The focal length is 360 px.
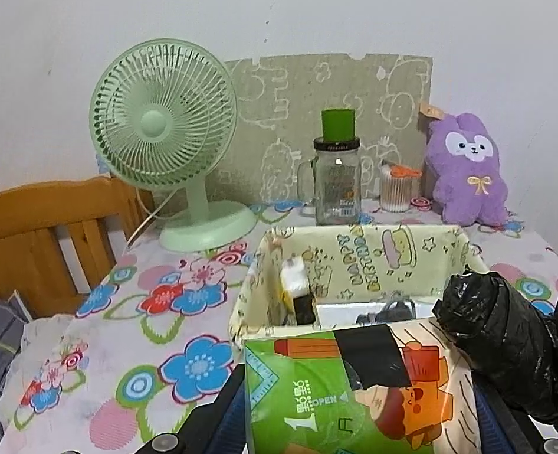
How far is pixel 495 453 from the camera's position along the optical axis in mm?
65

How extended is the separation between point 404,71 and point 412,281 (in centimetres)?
43.7

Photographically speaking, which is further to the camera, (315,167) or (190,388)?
(315,167)

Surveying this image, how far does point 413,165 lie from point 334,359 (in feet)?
2.093

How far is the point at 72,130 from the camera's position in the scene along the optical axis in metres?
0.688

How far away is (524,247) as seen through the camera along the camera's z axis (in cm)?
46.6

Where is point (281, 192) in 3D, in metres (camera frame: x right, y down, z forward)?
(0.004, -0.067, 0.717)

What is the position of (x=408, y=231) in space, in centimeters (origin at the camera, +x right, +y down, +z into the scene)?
(12.4, 0.3, 33.5)

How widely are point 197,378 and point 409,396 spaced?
0.273 m

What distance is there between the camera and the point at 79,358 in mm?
358

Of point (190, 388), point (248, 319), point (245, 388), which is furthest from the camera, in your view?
point (190, 388)

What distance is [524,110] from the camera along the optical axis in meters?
0.588

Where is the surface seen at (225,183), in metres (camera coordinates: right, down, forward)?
(-0.109, -0.087, 0.721)

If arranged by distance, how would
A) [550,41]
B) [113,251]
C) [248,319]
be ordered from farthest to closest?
[113,251] > [550,41] > [248,319]

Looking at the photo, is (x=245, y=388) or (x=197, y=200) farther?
(x=197, y=200)

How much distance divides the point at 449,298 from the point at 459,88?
64.3 centimetres

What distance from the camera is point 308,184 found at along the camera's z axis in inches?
27.75

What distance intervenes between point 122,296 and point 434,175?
53.6cm

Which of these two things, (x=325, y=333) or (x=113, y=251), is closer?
(x=325, y=333)

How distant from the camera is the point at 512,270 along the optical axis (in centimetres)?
41.0

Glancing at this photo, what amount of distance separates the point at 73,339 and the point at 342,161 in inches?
17.74

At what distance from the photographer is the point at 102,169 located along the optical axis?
2.337ft

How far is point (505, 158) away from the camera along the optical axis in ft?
2.083
